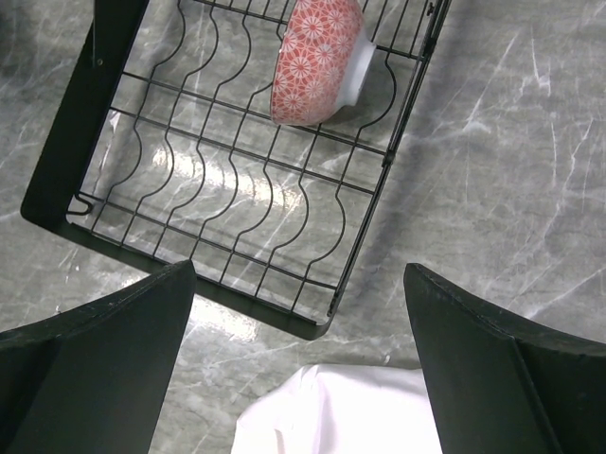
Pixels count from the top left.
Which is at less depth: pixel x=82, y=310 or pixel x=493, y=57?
Pixel x=82, y=310, by the look of it.

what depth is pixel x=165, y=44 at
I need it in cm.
Its depth is about 38.7 cm.

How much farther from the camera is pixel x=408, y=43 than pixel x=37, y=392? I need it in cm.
About 28.1 cm further away.

